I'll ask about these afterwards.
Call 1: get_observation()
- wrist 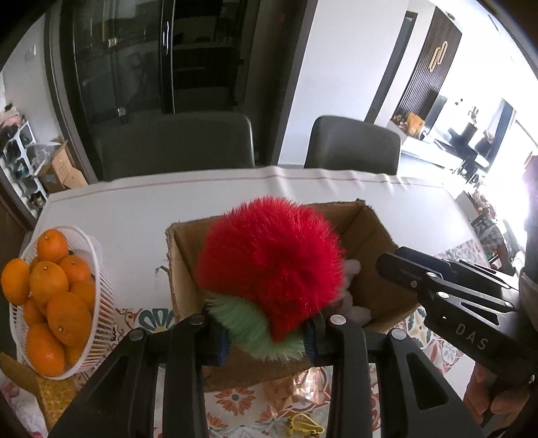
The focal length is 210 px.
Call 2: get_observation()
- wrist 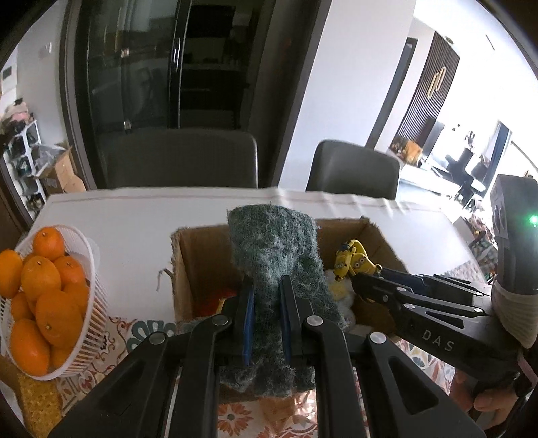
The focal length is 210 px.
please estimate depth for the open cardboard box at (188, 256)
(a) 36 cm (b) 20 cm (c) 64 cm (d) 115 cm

(b) 20 cm

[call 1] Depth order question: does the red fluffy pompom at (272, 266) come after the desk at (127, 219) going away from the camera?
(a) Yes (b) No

(b) No

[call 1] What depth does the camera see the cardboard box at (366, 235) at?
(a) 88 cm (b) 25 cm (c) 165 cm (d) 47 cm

(b) 25 cm

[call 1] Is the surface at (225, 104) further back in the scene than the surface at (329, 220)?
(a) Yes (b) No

(a) Yes

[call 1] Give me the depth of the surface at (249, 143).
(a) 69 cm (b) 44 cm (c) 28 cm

(b) 44 cm

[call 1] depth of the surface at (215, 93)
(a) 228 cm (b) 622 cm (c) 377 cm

(a) 228 cm

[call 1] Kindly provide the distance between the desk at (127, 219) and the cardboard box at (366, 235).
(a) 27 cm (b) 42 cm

(b) 42 cm

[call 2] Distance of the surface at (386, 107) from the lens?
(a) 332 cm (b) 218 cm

(b) 218 cm

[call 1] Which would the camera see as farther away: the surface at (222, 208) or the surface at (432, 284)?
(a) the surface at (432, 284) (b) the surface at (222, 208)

(b) the surface at (222, 208)

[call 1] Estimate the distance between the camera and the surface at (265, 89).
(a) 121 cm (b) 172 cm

(a) 121 cm

